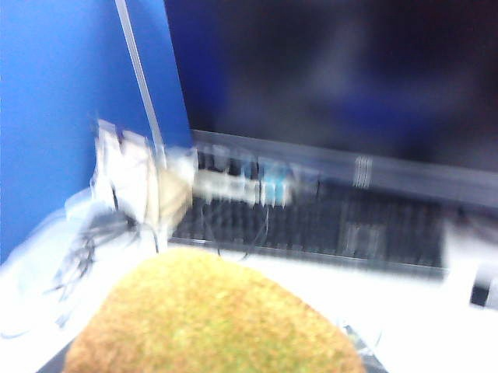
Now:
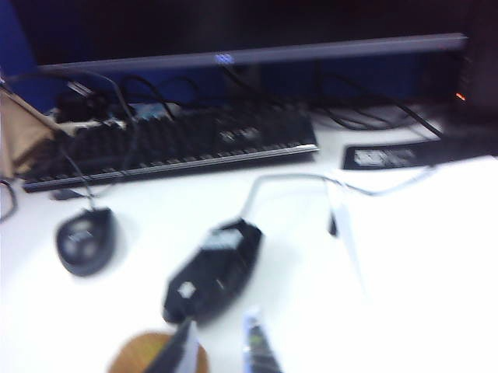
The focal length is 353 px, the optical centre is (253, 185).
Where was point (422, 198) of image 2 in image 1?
out of view
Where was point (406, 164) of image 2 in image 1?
out of view
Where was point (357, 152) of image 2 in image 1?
[491, 279]
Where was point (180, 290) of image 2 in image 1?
out of view
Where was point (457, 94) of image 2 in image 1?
out of view
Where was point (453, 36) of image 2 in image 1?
out of view
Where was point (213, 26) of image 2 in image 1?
[362, 135]
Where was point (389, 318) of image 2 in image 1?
out of view
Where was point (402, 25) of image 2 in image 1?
out of view
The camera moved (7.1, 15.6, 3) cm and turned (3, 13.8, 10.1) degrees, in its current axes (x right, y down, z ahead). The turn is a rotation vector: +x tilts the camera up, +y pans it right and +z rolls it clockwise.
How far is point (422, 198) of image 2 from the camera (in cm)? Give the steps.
In image 1: out of view, so can't triangulate
Depth: about 41.2 cm
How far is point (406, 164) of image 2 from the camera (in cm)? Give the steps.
In image 1: out of view, so can't triangulate
Depth: about 47.5 cm
